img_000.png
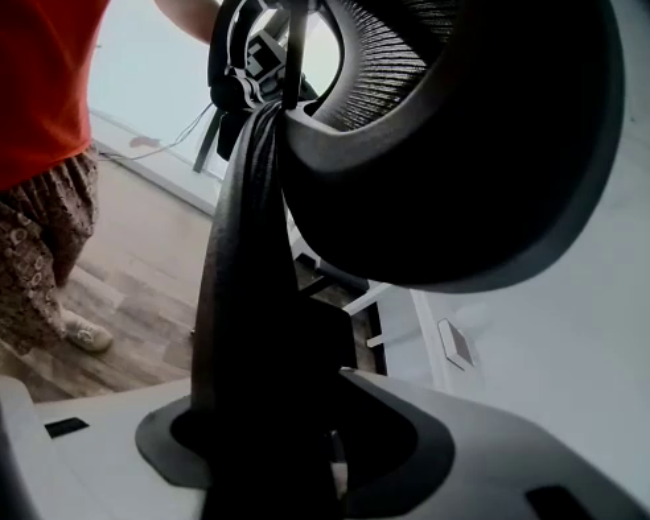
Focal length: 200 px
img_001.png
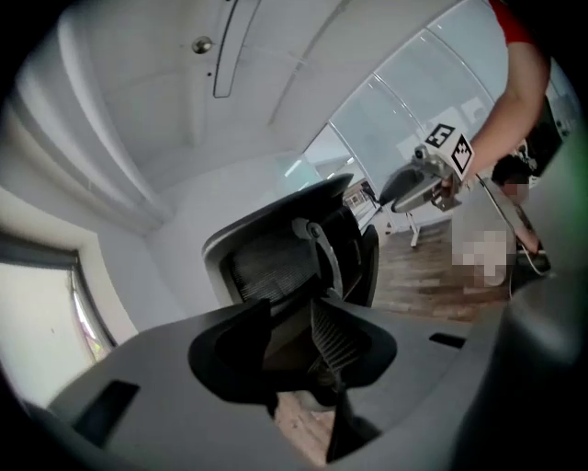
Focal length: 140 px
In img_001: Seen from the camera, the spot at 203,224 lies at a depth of 1865 mm.
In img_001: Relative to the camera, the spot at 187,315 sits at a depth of 1462 mm.
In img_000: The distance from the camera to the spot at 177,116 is 1033 mm.
